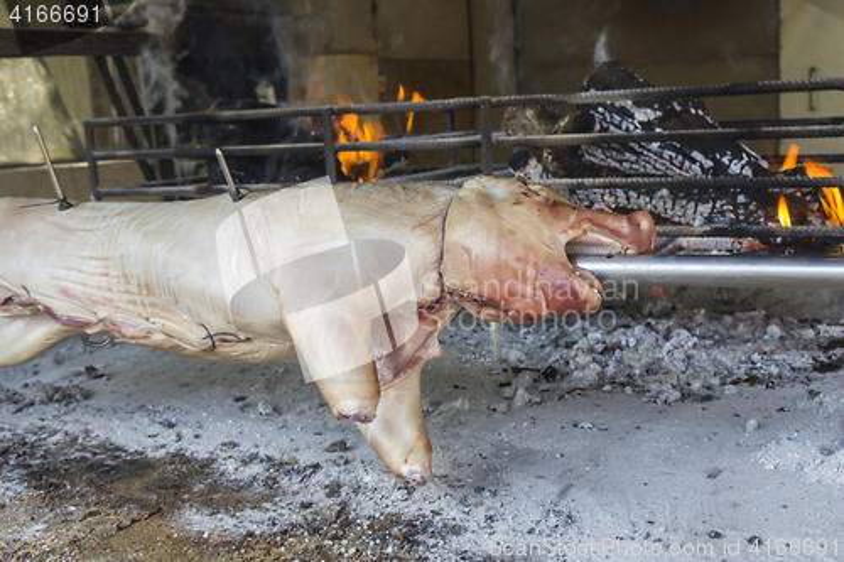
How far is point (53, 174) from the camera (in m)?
2.594
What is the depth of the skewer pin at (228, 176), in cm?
222.5
